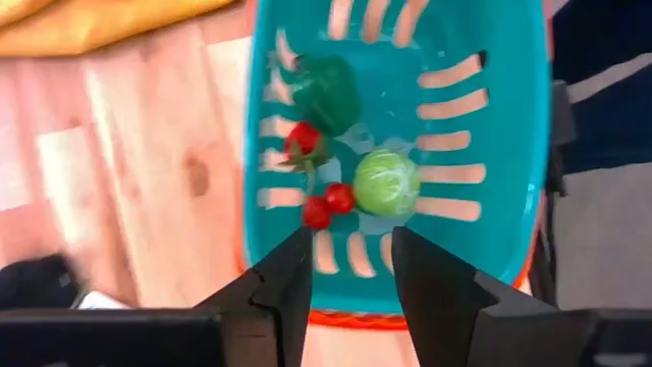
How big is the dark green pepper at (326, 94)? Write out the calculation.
True span ≈ 5.4 cm
Edges: (326, 57), (326, 134)
Span in pixels = 134 − 57 = 77 px
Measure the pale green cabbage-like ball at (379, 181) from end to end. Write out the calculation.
True span ≈ 4.8 cm
Edges: (355, 178), (419, 188)
Span in pixels = √((419 − 355)² + (188 − 178)²) = 65 px
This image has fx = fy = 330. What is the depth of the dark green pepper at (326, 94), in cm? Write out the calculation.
Depth = focal length × true span / span in pixels = 330 × 5.4 / 77 = 23.1 cm
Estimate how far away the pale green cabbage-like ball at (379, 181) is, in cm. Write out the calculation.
Depth = focal length × true span / span in pixels = 330 × 4.8 / 65 = 24.4 cm
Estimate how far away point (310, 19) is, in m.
0.244
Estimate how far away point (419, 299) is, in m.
0.083
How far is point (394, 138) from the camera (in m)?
0.275
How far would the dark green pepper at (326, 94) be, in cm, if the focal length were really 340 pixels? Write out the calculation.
Depth = focal length × true span / span in pixels = 340 × 5.4 / 77 = 23.8 cm
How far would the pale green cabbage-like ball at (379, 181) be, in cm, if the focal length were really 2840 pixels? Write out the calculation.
Depth = focal length × true span / span in pixels = 2840 × 4.8 / 65 = 209.7 cm
